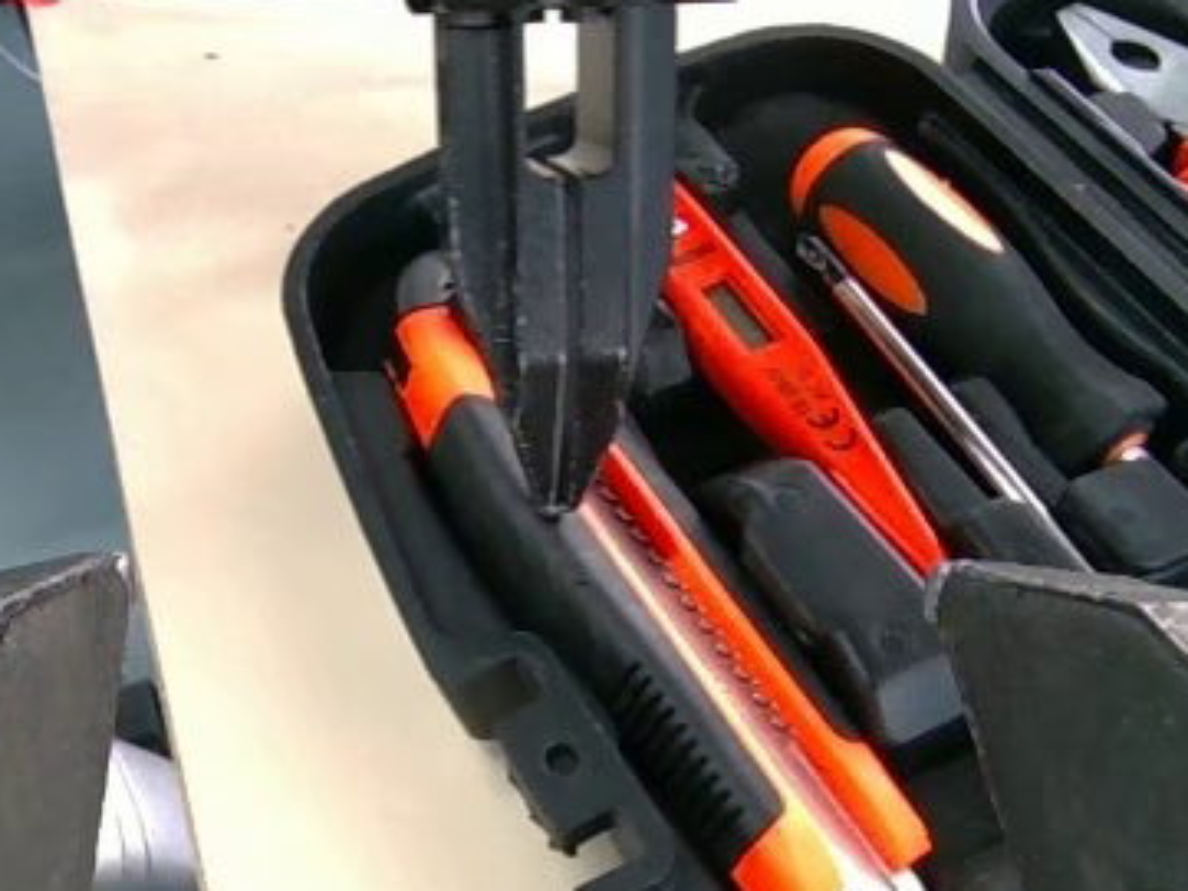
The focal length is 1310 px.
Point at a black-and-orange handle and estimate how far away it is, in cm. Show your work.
Position in the image: (972, 304)
Edges: (921, 347), (1015, 255)
Apparent span = sqrt((1015 - 921)^2 + (347 - 255)^2) = 132 px
Actual span: about 2.2 cm
Depth = focal length * actual span / apparent span = 1310 * 2.2 / 132 = 21.8 cm
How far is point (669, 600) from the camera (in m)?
0.203
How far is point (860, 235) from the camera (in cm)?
24.0
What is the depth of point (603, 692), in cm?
19.9
